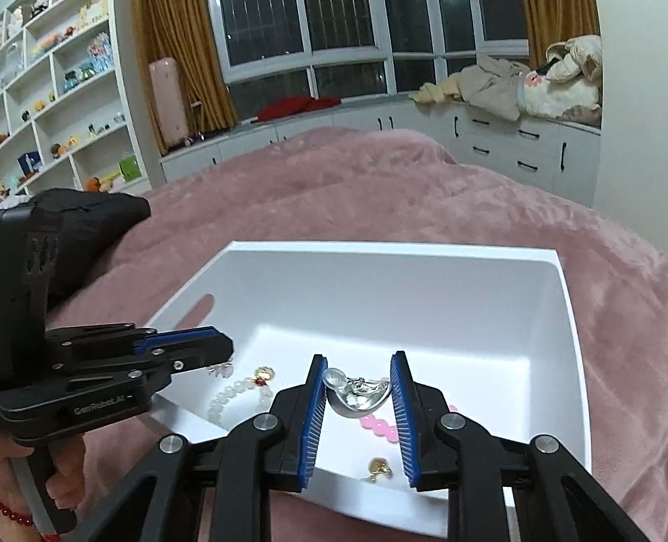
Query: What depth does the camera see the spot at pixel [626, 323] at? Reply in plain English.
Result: The spot at pixel [626, 323] has a depth from the camera of 19.2 cm.
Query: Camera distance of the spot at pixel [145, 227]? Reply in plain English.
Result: The camera sees the spot at pixel [145, 227] at a depth of 59.4 cm.
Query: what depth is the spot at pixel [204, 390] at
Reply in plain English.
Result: In camera coordinates, the spot at pixel [204, 390] has a depth of 26.7 cm.
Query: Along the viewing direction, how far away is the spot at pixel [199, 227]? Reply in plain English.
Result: From the viewpoint of this photo, the spot at pixel [199, 227] is 55.8 cm away.
